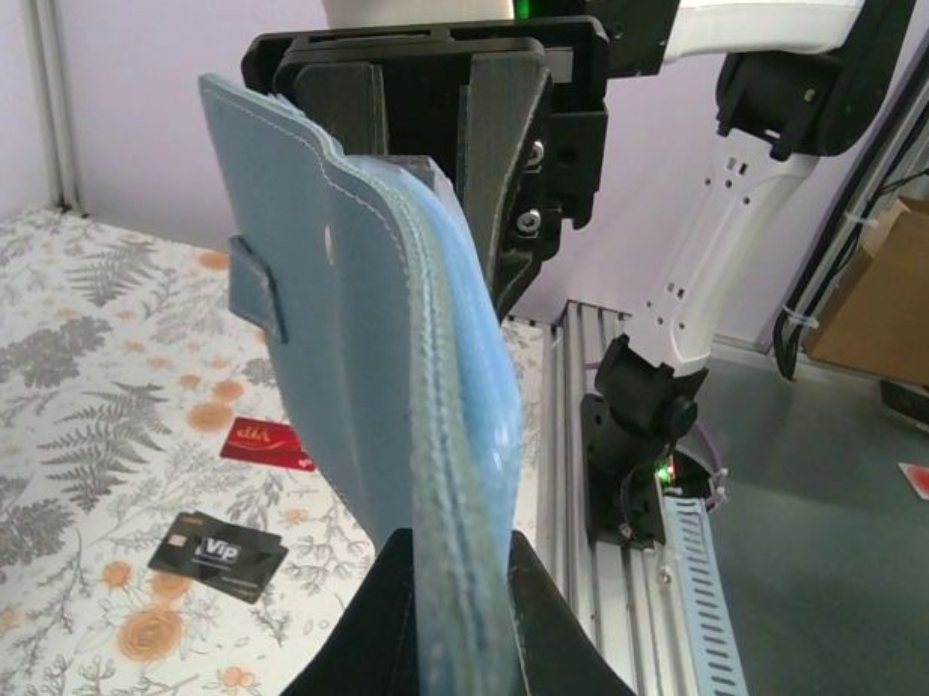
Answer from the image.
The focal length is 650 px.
### What's the z-distance of the black card seen at (222,553) from the camera (centimeters)? Reply in plain English.
Its depth is about 49.7 centimetres.

### Measure the width of the black card seen at (222,553) from the image. Use centimeters. Reply in plain English.
That'd be about 4.9 centimetres.

### How long is the black card seen at (222,553) from one end to the other (centimeters)? Reply in plain English.
I'd put the black card seen at (222,553) at 9.0 centimetres.

### If I'm looking through this camera, how far away is the red card seen at (261,443) (centimeters)? Reply in plain English.
About 59.7 centimetres.

